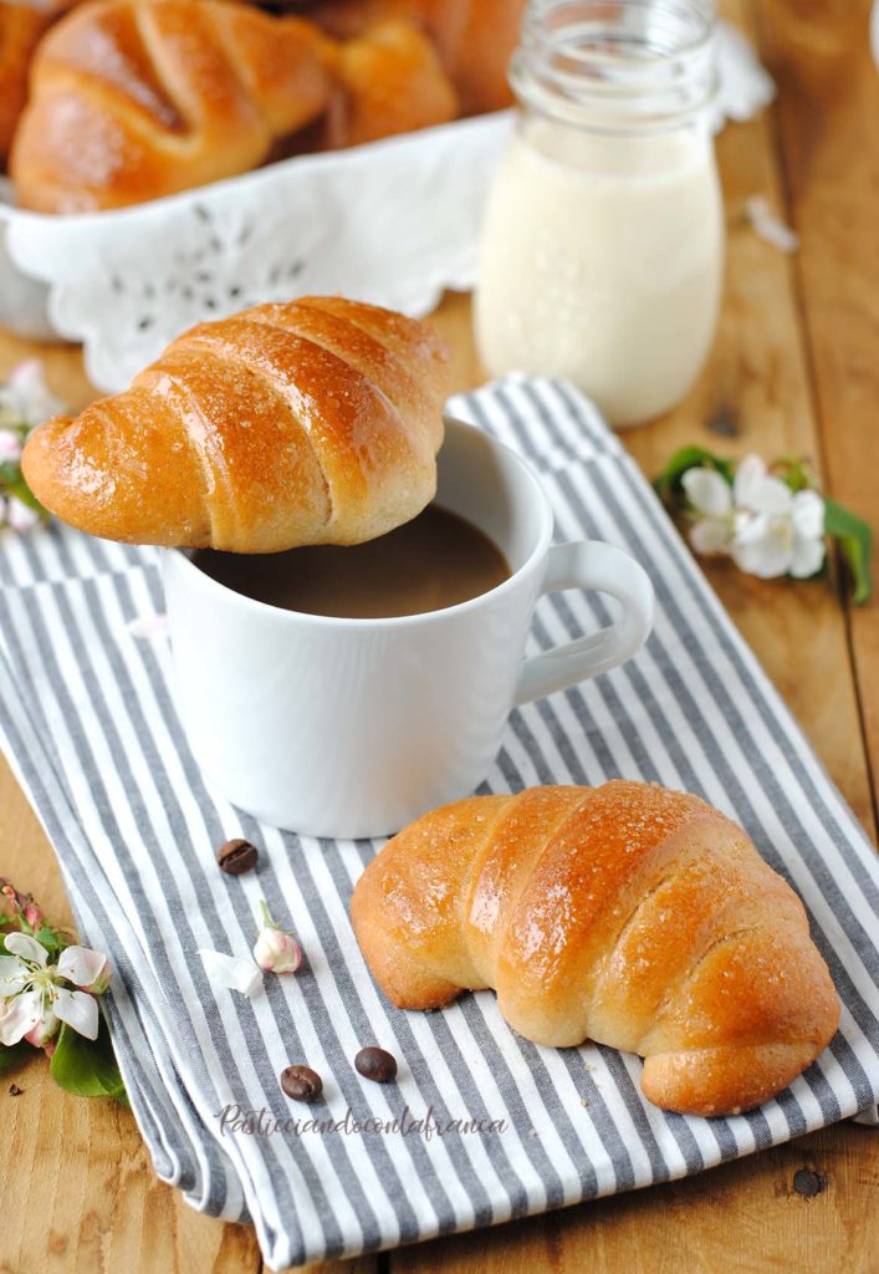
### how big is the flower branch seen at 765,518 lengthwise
Approx. 2.5 in

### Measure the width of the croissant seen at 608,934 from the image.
Approx. 2.3 in

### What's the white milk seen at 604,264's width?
Approx. 2.8 in

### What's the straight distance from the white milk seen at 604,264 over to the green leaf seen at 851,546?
Approx. 4.3 in

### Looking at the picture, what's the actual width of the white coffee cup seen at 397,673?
Approx. 3.4 in

